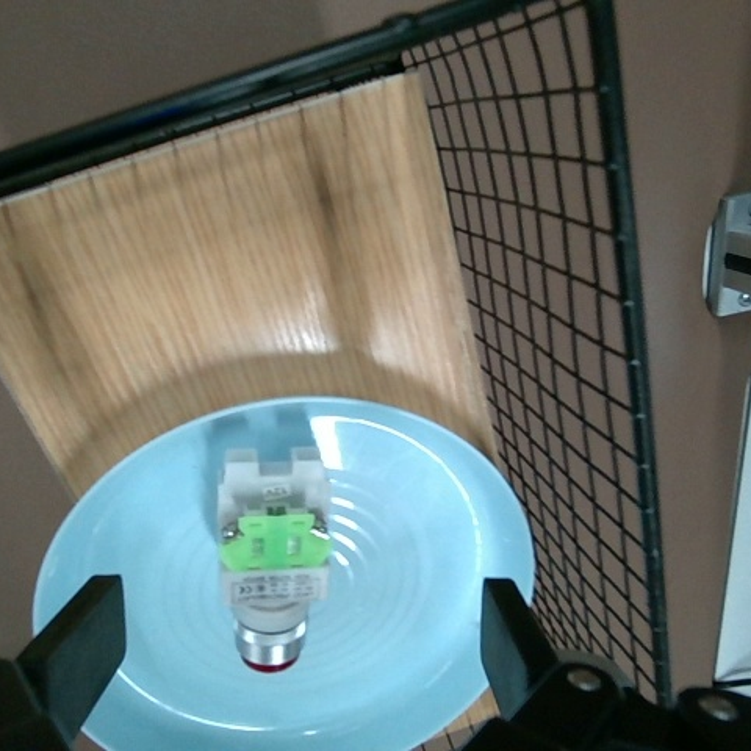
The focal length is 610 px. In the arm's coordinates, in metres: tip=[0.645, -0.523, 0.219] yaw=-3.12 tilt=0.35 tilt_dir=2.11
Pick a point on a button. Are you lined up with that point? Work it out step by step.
Button: pixel (276, 546)
Where the gripper would land: (292, 550)
Error right in the image ~ -0.005 m
Error up in the image ~ 0.002 m
Image right, in the arm's axes = (cos(yaw), sin(yaw)) = (cos(-3.12), sin(-3.12)) = (-1.000, -0.022)
Image up, in the arm's axes = (-sin(yaw), cos(yaw)) = (0.022, -1.000)
Move = error right * image right + error up * image up = -0.005 * (-1.000, -0.022) + 0.002 * (0.022, -1.000) = (0.005, -0.002) m
New position = tip + move = (0.645, -0.523) + (0.005, -0.002) = (0.650, -0.525) m
Distance to move = sqrt(0.005**2 + (-0.002)**2) = 0.005 m
Lined up (within 0.02 m)? 0.005 < 0.02, so yes
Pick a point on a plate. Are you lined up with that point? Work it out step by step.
Plate: pixel (438, 517)
Where the gripper would land: (292, 550)
Error right in the image ~ 0.059 m
Error up in the image ~ -0.016 m, ignoring height (the point only appears above the landing spot because of the viewpoint)
Image right, in the arm's axes = (cos(yaw), sin(yaw)) = (cos(-3.12), sin(-3.12)) = (-1.000, -0.022)
Image up, in the arm's axes = (-sin(yaw), cos(yaw)) = (0.022, -1.000)
Move = error right * image right + error up * image up = 0.059 * (-1.000, -0.022) + (-0.016) * (0.022, -1.000) = (-0.059, 0.015) m
New position = tip + move = (0.645, -0.523) + (-0.059, 0.015) = (0.586, -0.508) m
Distance to move = sqrt((-0.059)**2 + 0.015**2) = 0.061 m
Lined up (within 0.02 m)? 0.061 >= 0.02, so no
